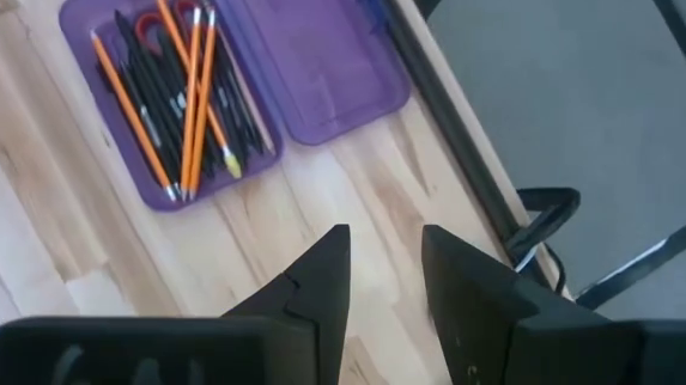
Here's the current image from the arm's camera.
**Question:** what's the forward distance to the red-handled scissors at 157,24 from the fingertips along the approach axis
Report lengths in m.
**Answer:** Roughly 0.315 m

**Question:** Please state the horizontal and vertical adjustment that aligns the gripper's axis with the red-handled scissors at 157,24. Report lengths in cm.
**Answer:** Left 20.4 cm, then up 5.9 cm

